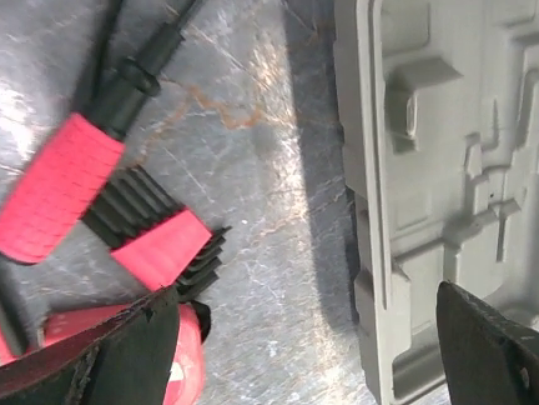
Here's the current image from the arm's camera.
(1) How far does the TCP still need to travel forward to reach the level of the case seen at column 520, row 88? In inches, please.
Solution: 4
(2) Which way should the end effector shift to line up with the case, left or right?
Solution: right
